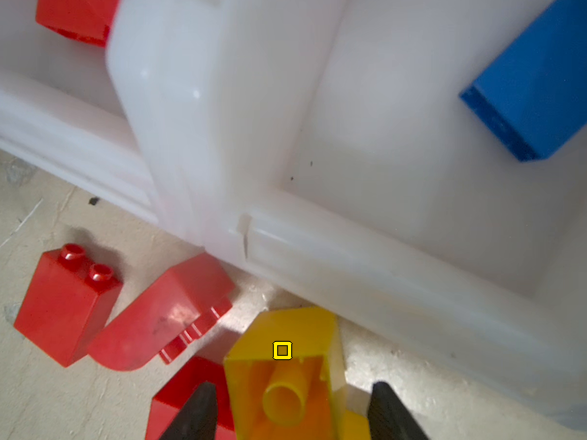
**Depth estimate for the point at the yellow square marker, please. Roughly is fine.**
The point at the yellow square marker has a depth from the camera of 10 cm.

